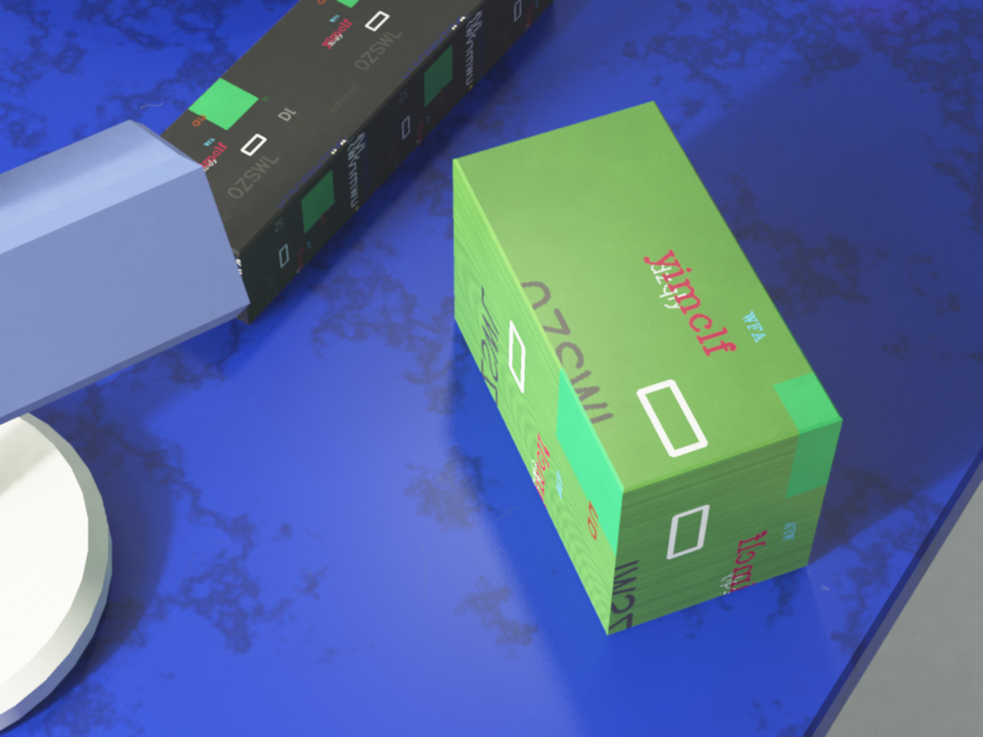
(1) Please tell me the depth of the spot at pixel x=237, y=188 as seen from the camera. Use cm.
Solution: 66.7 centimetres
(2) Estimate how far from the lens the box located at x=639, y=365 is. Use cm.
Solution: 58.0 centimetres
(3) Is the spot at pixel x=260, y=197 nearer than 36 centimetres to the camera or not? Reply YES or NO.
Solution: NO
(4) How far off is the spot at pixel x=103, y=213 from whoever took this picture, in cm?
Solution: 28.6 centimetres
(5) What depth does the camera see the spot at pixel x=215, y=712 at, in cm?
Solution: 60.4 centimetres
